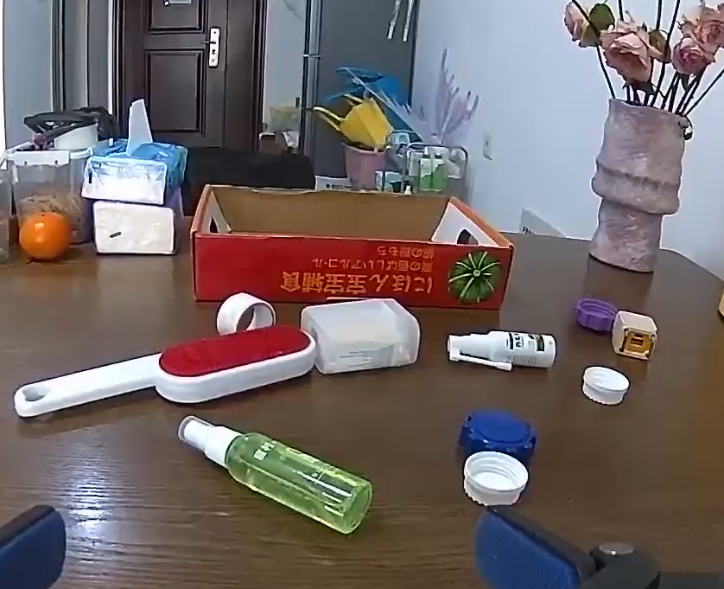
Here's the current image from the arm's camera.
Operator: Tell me the distance from the viewpoint to the spot at pixel (690, 401). Answer in centimeters.
Robot: Around 53.7 cm.
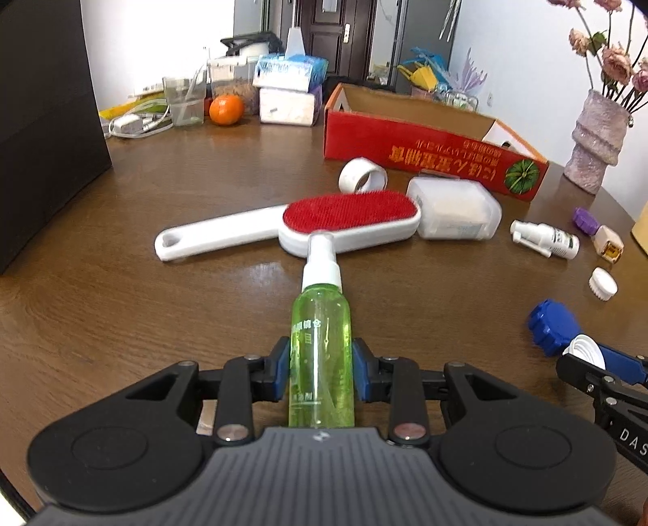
Operator: Tell me the distance from the viewpoint to the spot at pixel (443, 492). Answer in centimeters.
Robot: Around 4.0 cm.
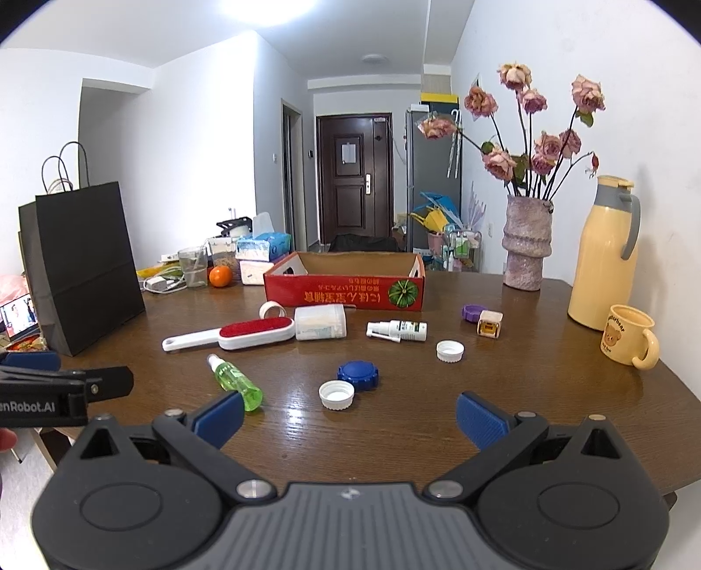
Operator: Tell me the distance from the viewpoint to the spot at pixel (217, 281). Answer in centimeters.
Robot: Around 80.5 cm.
